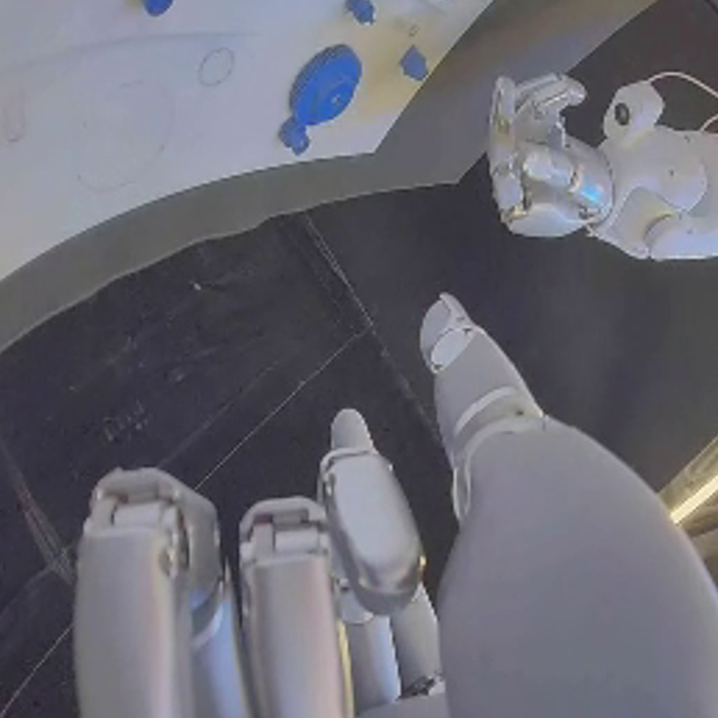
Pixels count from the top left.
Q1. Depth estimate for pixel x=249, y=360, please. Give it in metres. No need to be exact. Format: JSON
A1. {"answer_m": 0.89}

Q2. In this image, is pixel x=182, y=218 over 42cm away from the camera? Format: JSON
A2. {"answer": false}

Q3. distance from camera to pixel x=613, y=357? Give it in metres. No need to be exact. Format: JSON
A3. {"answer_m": 0.95}

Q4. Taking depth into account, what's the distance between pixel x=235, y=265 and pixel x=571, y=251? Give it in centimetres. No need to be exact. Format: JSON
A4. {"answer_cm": 87}

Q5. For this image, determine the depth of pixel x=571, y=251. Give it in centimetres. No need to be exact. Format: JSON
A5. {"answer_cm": 92}

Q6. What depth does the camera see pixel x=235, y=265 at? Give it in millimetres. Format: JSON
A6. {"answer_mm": 908}

